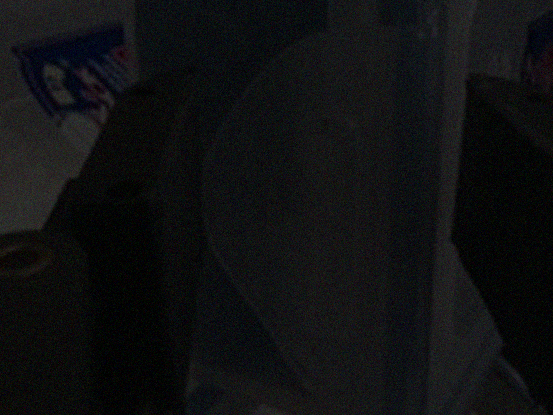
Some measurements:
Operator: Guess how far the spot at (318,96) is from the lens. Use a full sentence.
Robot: The depth of the spot at (318,96) is 12.7 cm.
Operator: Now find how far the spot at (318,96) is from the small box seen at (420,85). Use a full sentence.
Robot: The Euclidean distance from the small box seen at (420,85) to the spot at (318,96) measures 1.9 cm.
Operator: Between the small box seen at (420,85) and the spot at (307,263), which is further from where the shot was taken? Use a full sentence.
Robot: Of the spot at (307,263) and the small box seen at (420,85), the one sitting further away is the spot at (307,263).
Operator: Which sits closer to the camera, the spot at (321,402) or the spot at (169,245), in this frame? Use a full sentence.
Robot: For the spot at (321,402) versus the spot at (169,245), closer to the camera is the spot at (169,245).
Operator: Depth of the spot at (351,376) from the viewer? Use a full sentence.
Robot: From the lens, the spot at (351,376) is about 14.5 cm away.
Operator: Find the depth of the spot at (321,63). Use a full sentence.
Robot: The spot at (321,63) is at a depth of 12.5 cm.
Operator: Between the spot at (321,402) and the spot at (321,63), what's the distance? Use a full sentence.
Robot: The estimated distance from the spot at (321,63) to the spot at (321,402) is 6.8 cm.
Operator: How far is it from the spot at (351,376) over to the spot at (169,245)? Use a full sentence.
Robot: The estimated distance from the spot at (169,245) to the spot at (351,376) is 6.7 cm.
